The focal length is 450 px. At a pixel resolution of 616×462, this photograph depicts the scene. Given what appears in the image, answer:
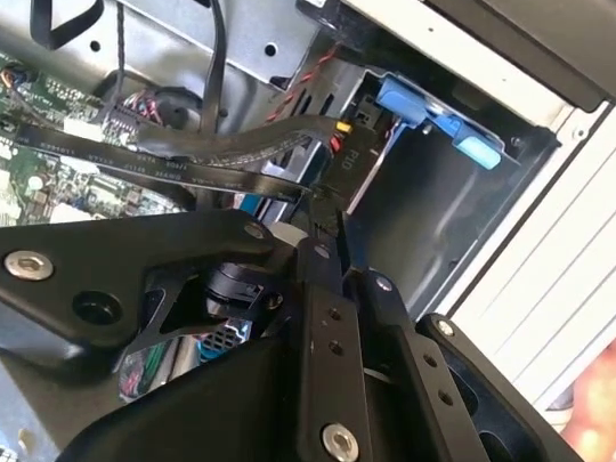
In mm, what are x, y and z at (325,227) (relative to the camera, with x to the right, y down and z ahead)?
(5, -1, 139)

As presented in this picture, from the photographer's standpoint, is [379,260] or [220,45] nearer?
[220,45]

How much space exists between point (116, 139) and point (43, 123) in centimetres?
4.2

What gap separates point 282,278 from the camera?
114 millimetres

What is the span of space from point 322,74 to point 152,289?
0.144 m

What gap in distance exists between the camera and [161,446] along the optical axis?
5.9cm

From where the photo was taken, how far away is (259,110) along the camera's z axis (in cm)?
29.0

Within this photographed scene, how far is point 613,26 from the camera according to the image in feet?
0.436

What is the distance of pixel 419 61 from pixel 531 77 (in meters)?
0.035

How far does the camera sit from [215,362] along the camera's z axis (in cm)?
7.8

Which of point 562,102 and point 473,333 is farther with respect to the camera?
point 473,333

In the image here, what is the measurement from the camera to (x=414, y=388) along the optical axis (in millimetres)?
81

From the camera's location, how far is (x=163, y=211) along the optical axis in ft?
0.983

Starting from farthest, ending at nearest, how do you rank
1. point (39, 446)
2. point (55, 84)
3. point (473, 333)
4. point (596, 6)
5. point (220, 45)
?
point (473, 333) → point (55, 84) → point (220, 45) → point (596, 6) → point (39, 446)

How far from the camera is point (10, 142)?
27.3 cm

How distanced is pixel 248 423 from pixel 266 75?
0.161m

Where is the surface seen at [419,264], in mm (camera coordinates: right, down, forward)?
(51, 15, 204)
